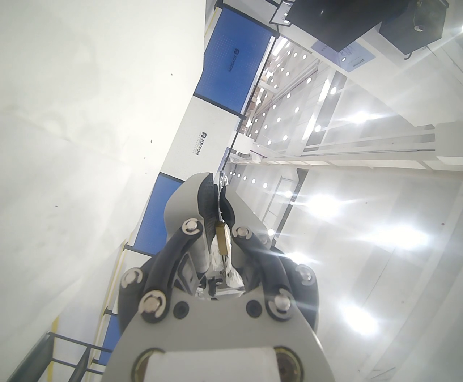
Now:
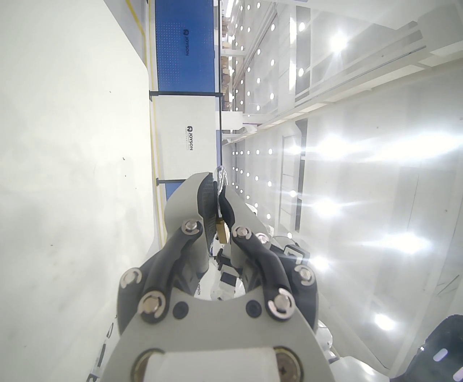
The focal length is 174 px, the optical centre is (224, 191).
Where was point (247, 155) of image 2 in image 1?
[243, 180]
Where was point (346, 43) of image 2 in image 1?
[365, 120]
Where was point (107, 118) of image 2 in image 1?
[157, 98]
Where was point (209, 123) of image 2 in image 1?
[223, 137]
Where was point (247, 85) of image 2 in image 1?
[267, 120]
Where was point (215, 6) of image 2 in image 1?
[270, 42]
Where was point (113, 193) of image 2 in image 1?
[127, 171]
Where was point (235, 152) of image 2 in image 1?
[232, 173]
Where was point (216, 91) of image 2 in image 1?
[241, 113]
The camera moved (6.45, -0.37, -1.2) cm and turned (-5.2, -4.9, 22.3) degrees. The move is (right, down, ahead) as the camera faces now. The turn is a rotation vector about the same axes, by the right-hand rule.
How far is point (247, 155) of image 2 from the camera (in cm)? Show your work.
Match in image 1: (243, 180)
Lens distortion: small
Corrected for the turn = (243, 180) rotated by (5.2, 4.9, -22.3) degrees = (249, 155)
Disparity in x = 249 - 247 = 2 px, too small to triangulate
Depth by eye ≈ 737.7 cm
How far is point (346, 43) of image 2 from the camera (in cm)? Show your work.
Match in image 1: (365, 120)
Lens distortion: too large to triangulate
Depth by eye ≈ 301.2 cm
